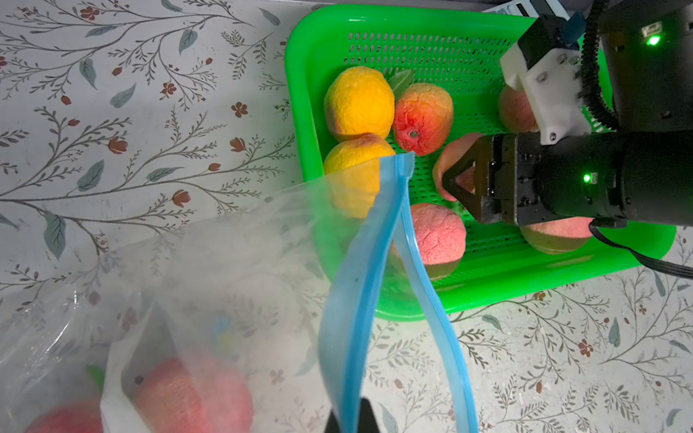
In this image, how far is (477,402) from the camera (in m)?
0.321

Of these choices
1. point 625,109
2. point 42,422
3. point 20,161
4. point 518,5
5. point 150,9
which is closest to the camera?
point 625,109

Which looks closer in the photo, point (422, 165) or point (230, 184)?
point (230, 184)

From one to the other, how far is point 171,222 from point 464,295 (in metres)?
0.262

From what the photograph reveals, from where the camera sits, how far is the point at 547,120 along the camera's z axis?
8.82 inches

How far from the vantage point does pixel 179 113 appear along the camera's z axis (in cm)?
34.2

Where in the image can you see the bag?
[355,300]

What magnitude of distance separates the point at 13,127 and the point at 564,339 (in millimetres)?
585

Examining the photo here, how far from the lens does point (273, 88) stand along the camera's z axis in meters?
0.377

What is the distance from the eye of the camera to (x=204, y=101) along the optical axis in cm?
35.2

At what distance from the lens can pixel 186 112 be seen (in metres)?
0.344

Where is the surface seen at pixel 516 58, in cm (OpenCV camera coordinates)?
(12.6, -10.9, 24.3)

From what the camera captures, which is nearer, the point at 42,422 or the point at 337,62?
the point at 42,422

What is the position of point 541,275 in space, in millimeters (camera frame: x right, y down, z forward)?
(163, 46, 269)

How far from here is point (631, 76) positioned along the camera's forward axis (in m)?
0.157

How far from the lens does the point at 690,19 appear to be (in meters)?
0.135

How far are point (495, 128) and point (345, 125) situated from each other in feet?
0.719

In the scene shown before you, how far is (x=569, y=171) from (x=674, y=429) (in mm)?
380
